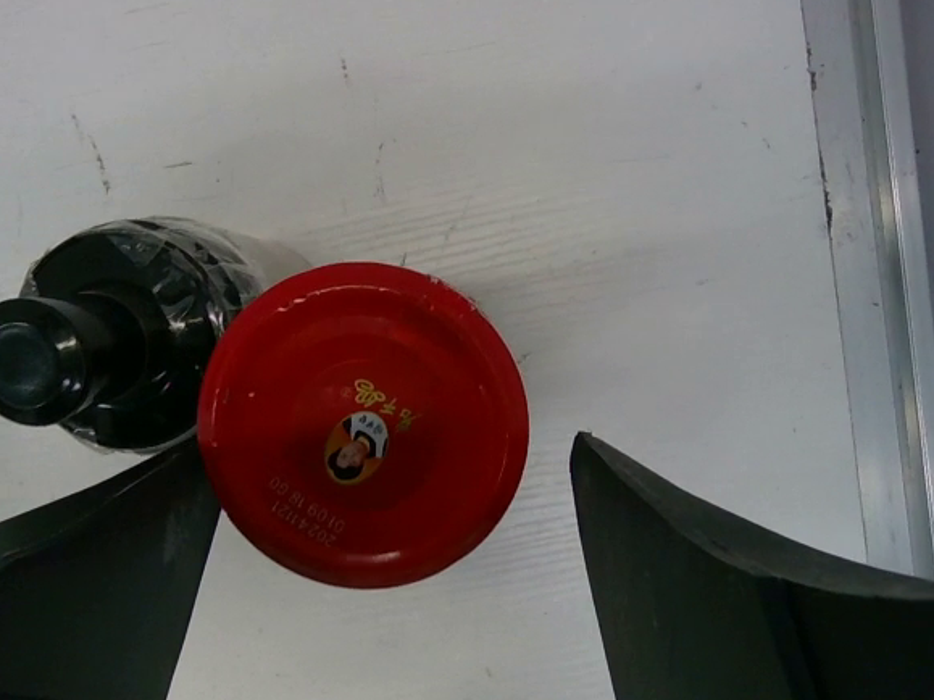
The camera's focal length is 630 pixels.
Q: Say whether the red lid is less than 2 inches from the pincer tips. Answer yes or no.
A: yes
